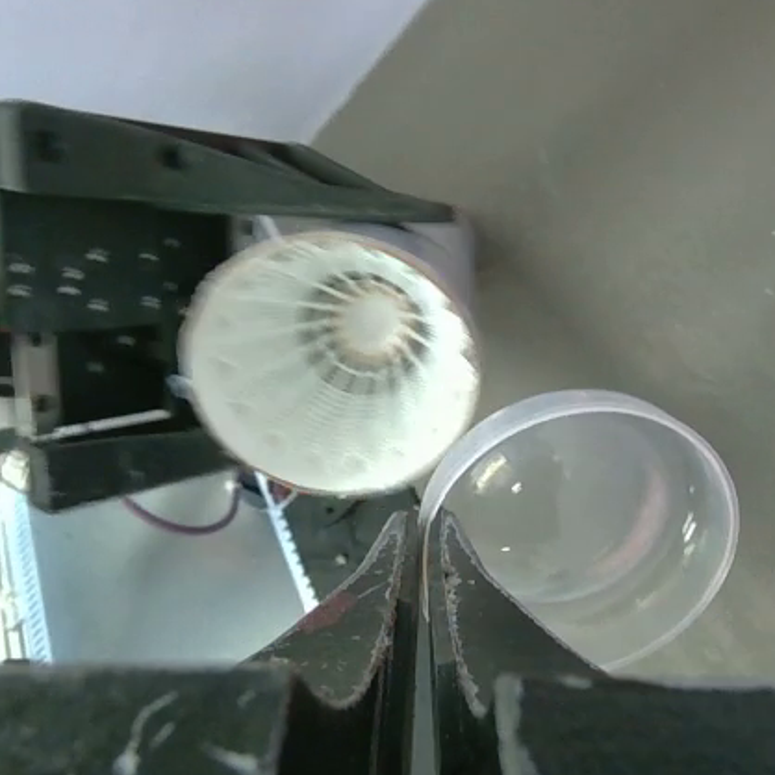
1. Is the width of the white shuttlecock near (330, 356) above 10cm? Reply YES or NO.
NO
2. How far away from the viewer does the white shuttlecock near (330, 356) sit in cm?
19.3cm
